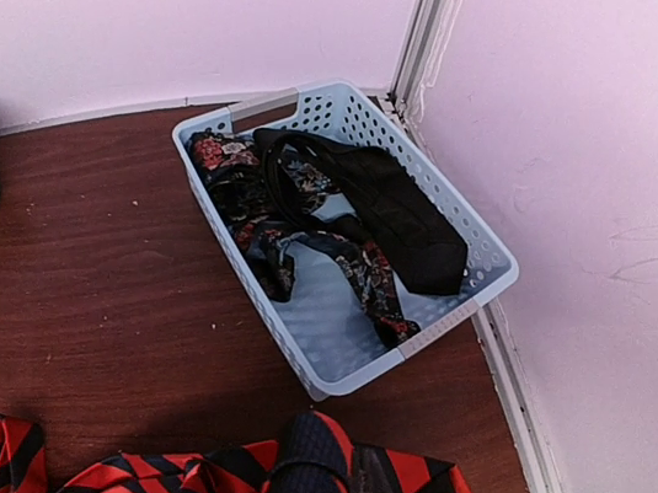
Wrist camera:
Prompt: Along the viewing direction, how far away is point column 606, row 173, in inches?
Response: 11.5 in.

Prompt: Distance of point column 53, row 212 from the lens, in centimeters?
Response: 40.5 cm.

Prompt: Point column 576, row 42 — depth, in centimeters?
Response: 29.3 cm.

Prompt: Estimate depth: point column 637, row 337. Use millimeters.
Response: 271 mm.

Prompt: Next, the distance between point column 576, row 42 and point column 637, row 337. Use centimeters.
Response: 25.8 cm.

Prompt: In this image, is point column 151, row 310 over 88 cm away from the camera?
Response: Nope.

